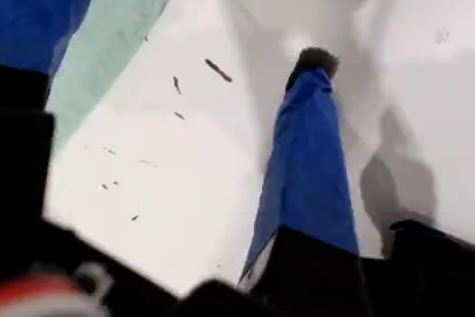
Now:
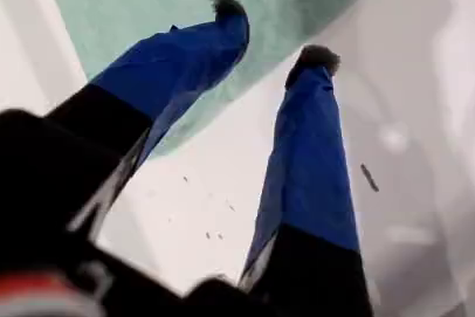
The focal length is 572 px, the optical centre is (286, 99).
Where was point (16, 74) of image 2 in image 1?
out of view
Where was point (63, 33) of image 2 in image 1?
out of view
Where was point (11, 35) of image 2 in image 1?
out of view
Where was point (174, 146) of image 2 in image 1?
hidden
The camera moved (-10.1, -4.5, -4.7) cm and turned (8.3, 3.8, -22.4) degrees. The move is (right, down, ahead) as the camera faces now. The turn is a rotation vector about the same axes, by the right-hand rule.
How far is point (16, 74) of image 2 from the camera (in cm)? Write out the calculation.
Match in image 1: out of view, so can't triangulate
Estimated depth ≈ 40.6 cm
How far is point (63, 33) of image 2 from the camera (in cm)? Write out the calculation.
Match in image 1: out of view, so can't triangulate
Estimated depth ≈ 37.6 cm
